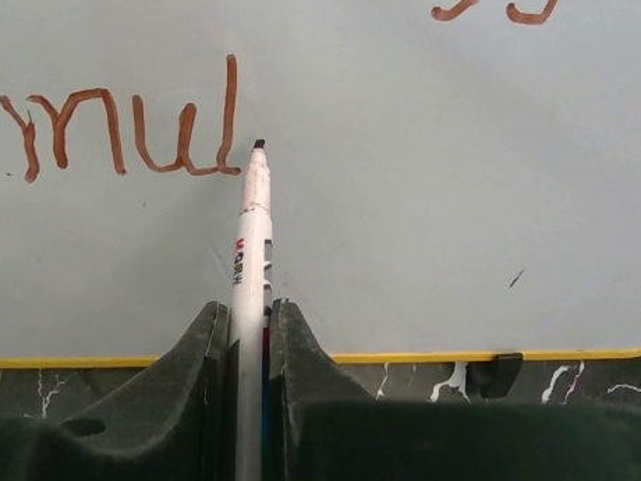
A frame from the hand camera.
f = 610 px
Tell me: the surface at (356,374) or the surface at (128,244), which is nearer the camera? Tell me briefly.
The surface at (128,244), I think.

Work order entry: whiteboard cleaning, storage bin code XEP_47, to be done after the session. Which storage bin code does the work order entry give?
XEP_47

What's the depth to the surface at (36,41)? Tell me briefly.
Around 6.5 inches.

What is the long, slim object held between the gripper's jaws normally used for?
Writing or drawing

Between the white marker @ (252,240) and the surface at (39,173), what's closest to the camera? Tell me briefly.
The nearer one is the white marker @ (252,240).

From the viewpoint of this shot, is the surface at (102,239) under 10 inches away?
Yes

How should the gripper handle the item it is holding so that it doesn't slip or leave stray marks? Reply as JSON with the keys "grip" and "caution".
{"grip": "hold the barrel firmly between both jaws", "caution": "keep the exposed tip off the surface unless a mark is wanted"}

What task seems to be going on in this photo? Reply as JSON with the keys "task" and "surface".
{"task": "writing with a marker", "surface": "whiteboard"}

